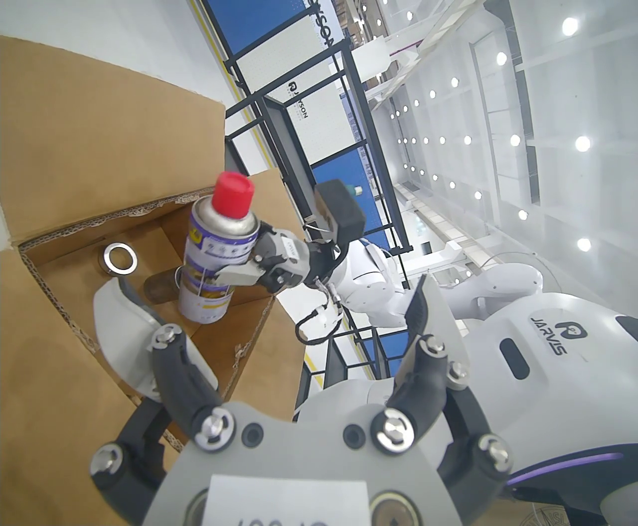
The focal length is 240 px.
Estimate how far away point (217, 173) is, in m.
0.366
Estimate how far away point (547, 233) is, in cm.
401.1
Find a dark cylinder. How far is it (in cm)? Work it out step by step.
Pixel: (159, 288)
Endpoints: (160, 272), (166, 302)
Size in pixels = √((166 − 160)² + (302 − 272)²) = 31 px
Physical size ≈ 5.0 cm
Depth = focal length × physical size ÷ size in pixels = 240 × 5.0 ÷ 31 = 38.7 cm
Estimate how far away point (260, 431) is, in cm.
5.6
